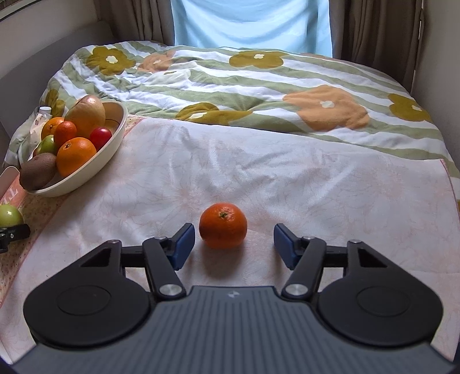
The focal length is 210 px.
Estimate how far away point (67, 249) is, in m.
0.165
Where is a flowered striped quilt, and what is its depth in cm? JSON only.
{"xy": [258, 86], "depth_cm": 73.2}
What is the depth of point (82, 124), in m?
0.244
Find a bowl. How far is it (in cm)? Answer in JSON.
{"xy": [113, 143], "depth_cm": 23.1}
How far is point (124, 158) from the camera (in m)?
0.247
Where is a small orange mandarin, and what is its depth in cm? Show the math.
Location: (222, 224)
Edge pixels: (198, 225), (247, 225)
Size in pixels = 247 - 198 = 49 px
Real size ≈ 3.5 cm
Depth = focal length × real size / size in pixels = 210 × 3.5 / 49 = 15.0 cm
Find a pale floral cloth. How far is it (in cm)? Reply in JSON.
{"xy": [287, 178], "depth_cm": 20.4}
